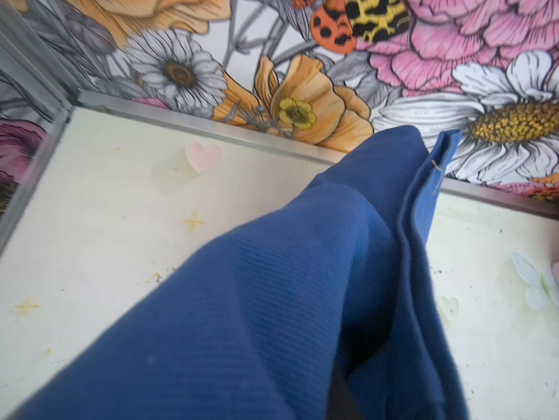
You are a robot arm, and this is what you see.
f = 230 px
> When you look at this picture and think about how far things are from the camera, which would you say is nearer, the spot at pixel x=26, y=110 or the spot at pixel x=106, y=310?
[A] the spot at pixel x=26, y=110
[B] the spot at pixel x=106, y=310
B
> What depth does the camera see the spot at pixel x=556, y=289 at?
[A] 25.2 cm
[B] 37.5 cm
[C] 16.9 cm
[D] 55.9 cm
B
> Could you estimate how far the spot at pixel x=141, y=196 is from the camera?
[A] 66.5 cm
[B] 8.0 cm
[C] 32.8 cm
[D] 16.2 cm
C
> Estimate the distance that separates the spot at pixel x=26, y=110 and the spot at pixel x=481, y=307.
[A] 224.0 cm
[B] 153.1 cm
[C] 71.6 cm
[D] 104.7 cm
C
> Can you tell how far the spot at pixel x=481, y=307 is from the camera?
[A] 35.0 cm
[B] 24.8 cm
A
